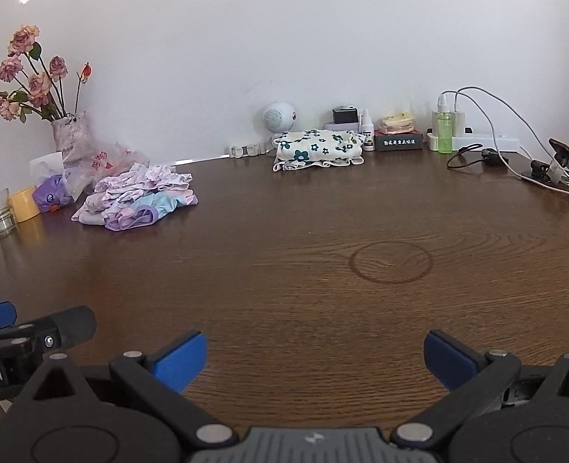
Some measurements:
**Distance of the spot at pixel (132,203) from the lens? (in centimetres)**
52.3

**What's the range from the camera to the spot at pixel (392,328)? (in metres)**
0.220

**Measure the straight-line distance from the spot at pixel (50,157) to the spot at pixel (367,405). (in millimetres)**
890

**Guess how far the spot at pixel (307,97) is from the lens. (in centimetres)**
80.5

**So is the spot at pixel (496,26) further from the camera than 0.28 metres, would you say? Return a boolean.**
True

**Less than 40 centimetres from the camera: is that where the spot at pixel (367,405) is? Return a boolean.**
True

